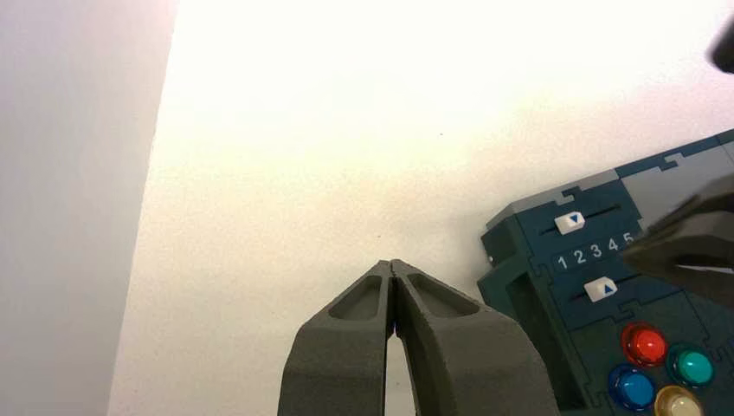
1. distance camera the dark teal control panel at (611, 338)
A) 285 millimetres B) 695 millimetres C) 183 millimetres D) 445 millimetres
A
